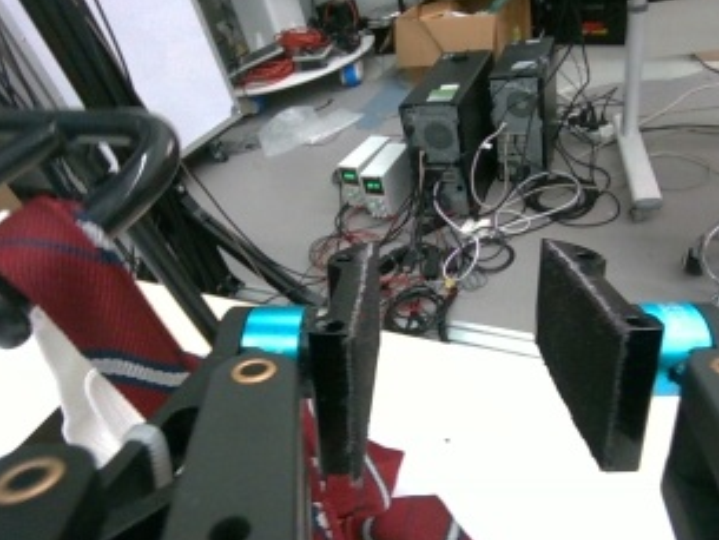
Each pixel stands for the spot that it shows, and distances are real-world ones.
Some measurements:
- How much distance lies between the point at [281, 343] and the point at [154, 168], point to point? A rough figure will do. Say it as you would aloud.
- Five centimetres
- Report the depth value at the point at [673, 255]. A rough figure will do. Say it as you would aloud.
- One hundred eighteen centimetres
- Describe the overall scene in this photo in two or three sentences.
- A gripper with two black jaws and shiny blue fittings is open above a white surface, with dark red striped fabric at the left and below. Beyond it is a cluttered grey floor with two black computer towers, two small boxes with green displays and a tangle of cables. A cardboard box and a white board stand further back.
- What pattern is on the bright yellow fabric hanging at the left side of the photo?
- The fabric at the left is dark red rather than yellow, and it has stripes.
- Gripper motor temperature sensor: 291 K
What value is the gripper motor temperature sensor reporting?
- The gripper motor temperature sensor is reporting 291 K.
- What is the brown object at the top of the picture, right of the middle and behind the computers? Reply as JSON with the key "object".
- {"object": "cardboard box"}
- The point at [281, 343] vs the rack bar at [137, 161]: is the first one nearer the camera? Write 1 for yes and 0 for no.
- 1
